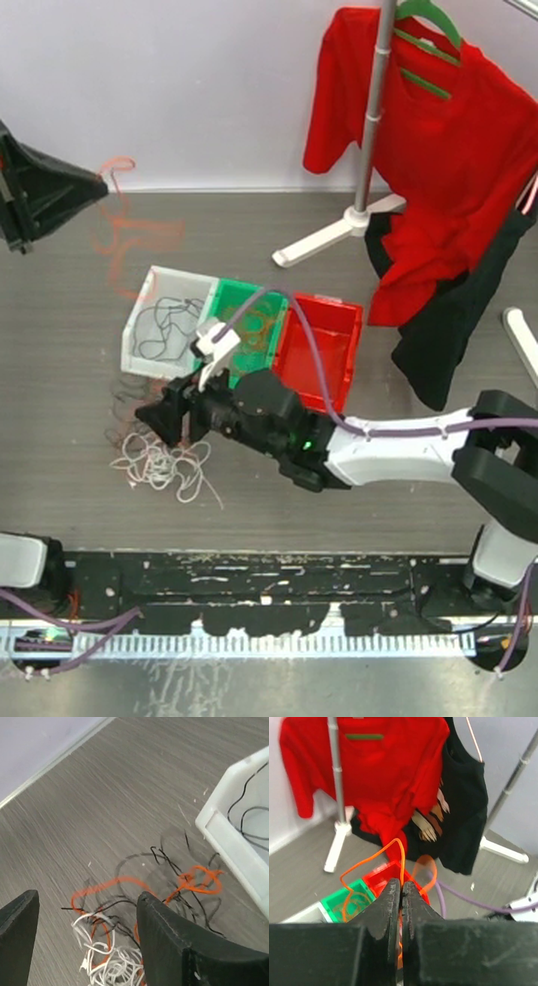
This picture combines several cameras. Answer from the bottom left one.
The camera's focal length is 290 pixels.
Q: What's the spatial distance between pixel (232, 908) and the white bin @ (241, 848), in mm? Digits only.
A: 59
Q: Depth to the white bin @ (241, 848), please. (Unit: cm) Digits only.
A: 27.3
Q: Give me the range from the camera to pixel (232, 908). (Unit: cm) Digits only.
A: 28.9
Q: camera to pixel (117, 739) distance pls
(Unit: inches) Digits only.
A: 19.0
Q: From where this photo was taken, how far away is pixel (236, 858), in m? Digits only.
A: 0.274
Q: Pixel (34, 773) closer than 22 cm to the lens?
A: Nope.
